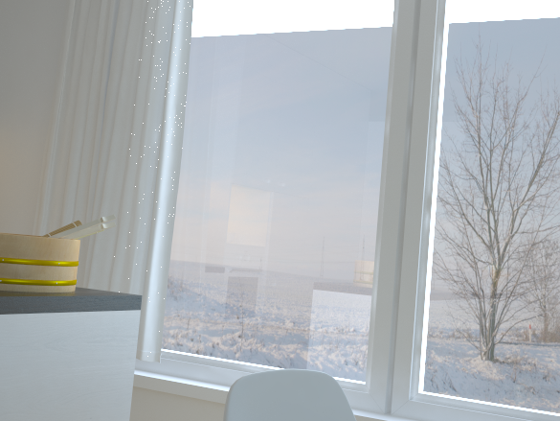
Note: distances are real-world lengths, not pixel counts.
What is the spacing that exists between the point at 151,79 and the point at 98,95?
1.04ft

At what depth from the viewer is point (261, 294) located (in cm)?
346

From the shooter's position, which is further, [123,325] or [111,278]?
[111,278]

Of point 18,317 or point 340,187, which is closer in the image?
point 18,317

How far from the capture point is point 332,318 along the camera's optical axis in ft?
10.8

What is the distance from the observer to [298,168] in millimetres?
3425

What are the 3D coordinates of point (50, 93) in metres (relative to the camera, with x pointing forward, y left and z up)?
(4.00, 1.09, 0.55)

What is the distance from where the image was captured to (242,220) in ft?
11.6

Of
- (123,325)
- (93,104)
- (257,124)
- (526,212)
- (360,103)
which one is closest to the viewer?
(123,325)

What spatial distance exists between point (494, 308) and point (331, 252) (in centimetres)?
67

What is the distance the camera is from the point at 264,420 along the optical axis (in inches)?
56.9

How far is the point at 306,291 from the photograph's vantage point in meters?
3.36

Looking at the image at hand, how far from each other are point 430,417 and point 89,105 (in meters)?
1.97

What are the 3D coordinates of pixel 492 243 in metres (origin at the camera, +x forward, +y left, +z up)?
(3.02, -0.76, -0.12)

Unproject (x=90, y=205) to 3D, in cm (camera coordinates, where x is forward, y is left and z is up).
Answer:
(370, 82, 2)

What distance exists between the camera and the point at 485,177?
3.05 meters

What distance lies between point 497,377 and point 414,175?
2.53 ft

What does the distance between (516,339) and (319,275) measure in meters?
0.79

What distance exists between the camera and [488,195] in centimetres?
304

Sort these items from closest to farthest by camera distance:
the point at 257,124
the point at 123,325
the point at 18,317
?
the point at 18,317 < the point at 123,325 < the point at 257,124

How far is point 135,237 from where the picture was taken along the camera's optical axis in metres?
3.55

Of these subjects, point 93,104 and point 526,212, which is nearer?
point 526,212

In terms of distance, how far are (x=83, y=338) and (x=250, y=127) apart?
1.59 metres
